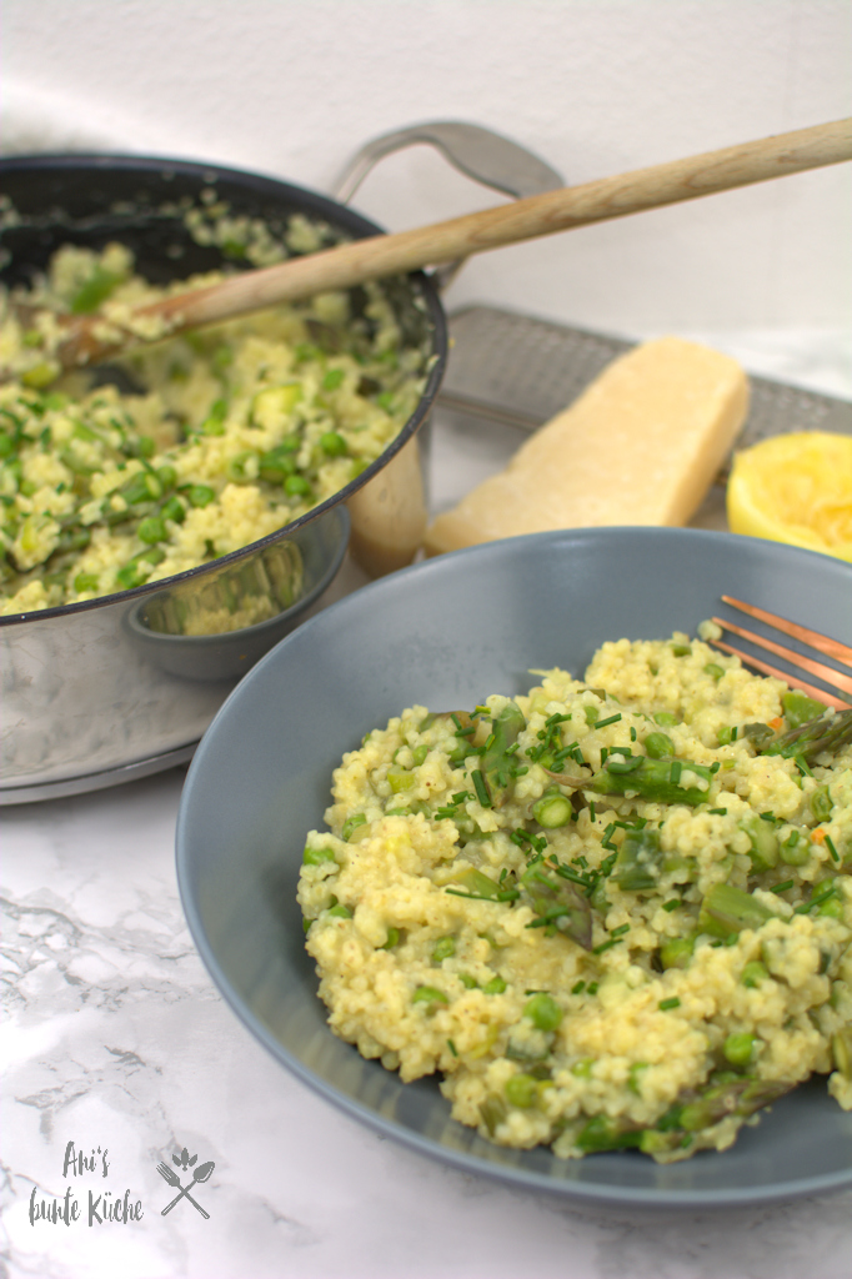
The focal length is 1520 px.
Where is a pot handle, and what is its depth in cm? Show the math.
Location: (460, 154)
Endpoints: (350, 161), (562, 176)
Apparent size = sqrt((562 - 350)^2 + (176 - 161)^2) = 213 px
Real size ≈ 7.6 cm
Depth = focal length * real size / apparent size = 1520 * 7.6 / 213 = 54.2 cm
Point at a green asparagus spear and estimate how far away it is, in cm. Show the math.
Location: (650, 780)
Endpoints: (584, 782), (708, 785)
Apparent size = sqrt((708 - 584)^2 + (785 - 782)^2) = 124 px
Real size ≈ 3.1 cm
Depth = focal length * real size / apparent size = 1520 * 3.1 / 124 = 38.0 cm
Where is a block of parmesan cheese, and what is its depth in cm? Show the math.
Location: (615, 450)
Endpoints: (427, 552), (745, 379)
Apparent size = sqrt((745 - 427)^2 + (552 - 379)^2) = 362 px
Real size ≈ 12.8 cm
Depth = focal length * real size / apparent size = 1520 * 12.8 / 362 = 53.7 cm
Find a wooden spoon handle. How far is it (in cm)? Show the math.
Location: (490, 232)
Endpoints: (68, 341), (848, 138)
Apparent size = sqrt((848 - 68)^2 + (341 - 138)^2) = 806 px
Real size ≈ 25.7 cm
Depth = focal length * real size / apparent size = 1520 * 25.7 / 806 = 48.5 cm
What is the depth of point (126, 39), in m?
0.598
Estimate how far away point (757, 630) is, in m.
0.432
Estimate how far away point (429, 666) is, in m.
0.439
